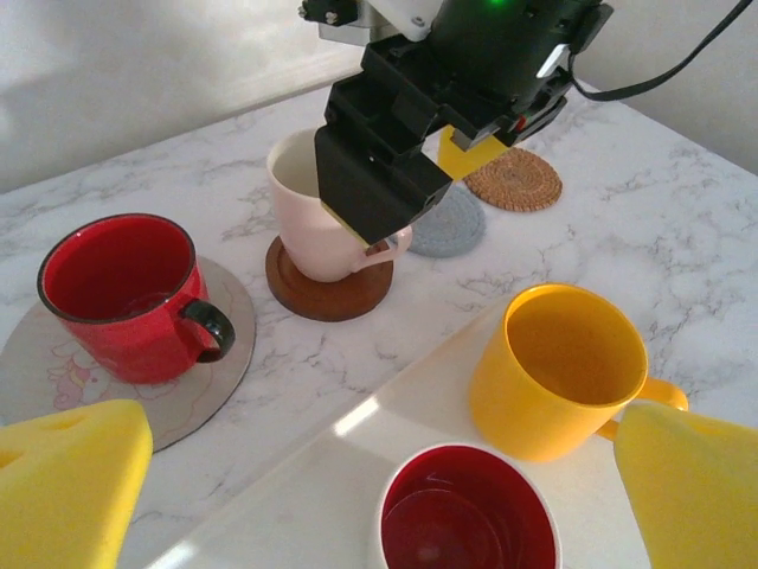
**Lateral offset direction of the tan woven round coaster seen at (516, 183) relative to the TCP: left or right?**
right

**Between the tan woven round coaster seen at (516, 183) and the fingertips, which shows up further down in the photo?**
the fingertips

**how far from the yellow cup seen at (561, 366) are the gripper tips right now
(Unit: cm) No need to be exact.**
~26 cm

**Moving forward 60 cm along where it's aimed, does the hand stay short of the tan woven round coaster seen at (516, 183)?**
no

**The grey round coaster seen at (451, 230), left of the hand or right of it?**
right

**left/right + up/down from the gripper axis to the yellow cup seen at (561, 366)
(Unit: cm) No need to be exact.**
right 12 cm; down 14 cm

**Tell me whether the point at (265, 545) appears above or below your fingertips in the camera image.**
below

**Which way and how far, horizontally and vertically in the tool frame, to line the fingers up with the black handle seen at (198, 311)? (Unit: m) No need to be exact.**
left 0.11 m; down 0.08 m

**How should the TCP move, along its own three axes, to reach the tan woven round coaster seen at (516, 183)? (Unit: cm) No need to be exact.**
right 14 cm; down 8 cm; forward 41 cm

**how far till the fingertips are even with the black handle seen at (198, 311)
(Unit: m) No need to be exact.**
~0.16 m

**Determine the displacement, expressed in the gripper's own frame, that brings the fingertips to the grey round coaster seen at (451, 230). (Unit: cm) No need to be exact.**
right 6 cm; down 10 cm; forward 34 cm

